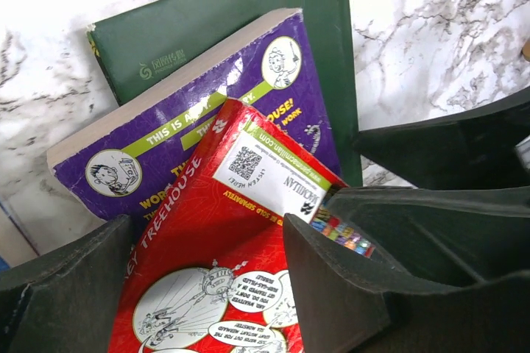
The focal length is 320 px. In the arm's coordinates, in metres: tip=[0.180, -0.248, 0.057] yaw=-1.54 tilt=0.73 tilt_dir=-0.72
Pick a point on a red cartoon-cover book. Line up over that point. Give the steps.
Red cartoon-cover book: at (206, 303)
Spot straight below the gripper: (206, 220)
Offset right in the picture ~ -0.004 m
Offset up in the picture ~ -0.041 m
Picture right, in the arm's axes = (cos(yaw), sin(yaw)) = (cos(-1.54), sin(-1.54)) = (0.031, -1.000)
Picture up, in the arm's axes = (-sin(yaw), cos(yaw)) = (1.000, 0.031)
Move = offset right * picture right + offset up * picture up = -0.004 * (0.031, -1.000) + (-0.041) * (1.000, 0.031) = (-0.041, 0.003) m
New position = tip + move = (0.180, -0.248) + (-0.041, 0.003) = (0.139, -0.245) m
Distance to move = sqrt((-0.041)**2 + 0.003**2) = 0.041 m
Already lined up (within 0.02 m)? 0.041 >= 0.02, so no
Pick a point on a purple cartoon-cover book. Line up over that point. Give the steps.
Purple cartoon-cover book: at (118, 174)
Spot straight below the gripper: (206, 220)
Offset right in the picture ~ -0.035 m
Offset up in the picture ~ 0.026 m
Picture right, in the arm's axes = (cos(yaw), sin(yaw)) = (cos(-1.54), sin(-1.54)) = (0.031, -1.000)
Picture up, in the arm's axes = (-sin(yaw), cos(yaw)) = (1.000, 0.031)
Move = offset right * picture right + offset up * picture up = -0.035 * (0.031, -1.000) + 0.026 * (1.000, 0.031) = (0.025, 0.036) m
New position = tip + move = (0.180, -0.248) + (0.025, 0.036) = (0.205, -0.212) m
Distance to move = sqrt(0.025**2 + 0.036**2) = 0.044 m
Already lined up (within 0.02 m)? 0.044 >= 0.02, so no
